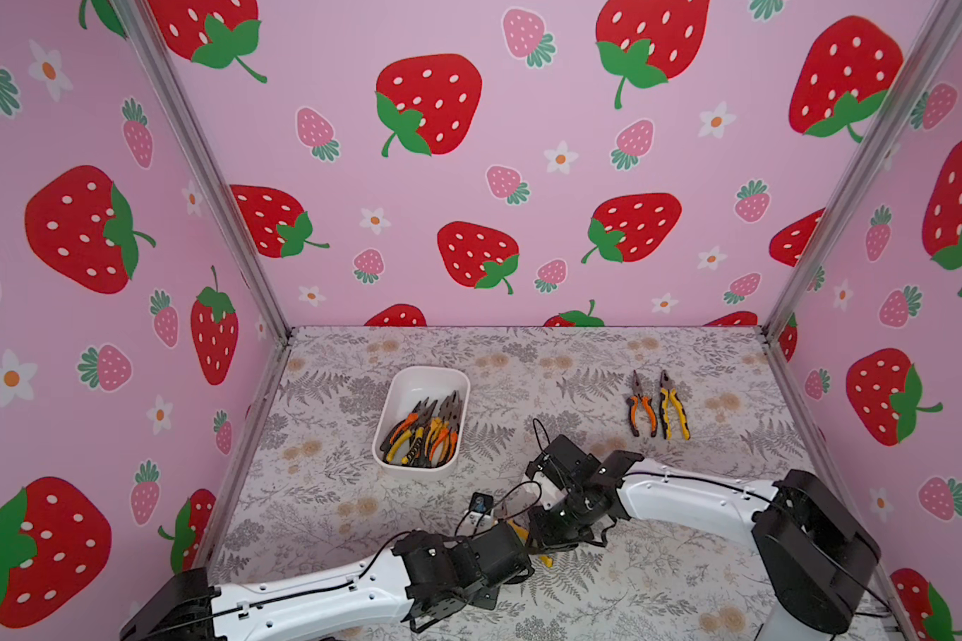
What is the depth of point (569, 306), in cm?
122.5
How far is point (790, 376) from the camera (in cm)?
120.9
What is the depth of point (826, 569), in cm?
46.7
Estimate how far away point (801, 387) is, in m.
1.169
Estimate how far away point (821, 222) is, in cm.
103.9
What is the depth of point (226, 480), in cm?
103.3
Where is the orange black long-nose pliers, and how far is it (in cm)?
(639, 397), 109.4 cm
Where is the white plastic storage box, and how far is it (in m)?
(408, 387), 1.079 m
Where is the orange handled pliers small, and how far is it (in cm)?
(449, 433), 101.0 cm
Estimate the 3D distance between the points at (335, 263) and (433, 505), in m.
0.571
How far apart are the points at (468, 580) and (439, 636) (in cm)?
29.3
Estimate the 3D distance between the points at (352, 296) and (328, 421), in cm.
30.5
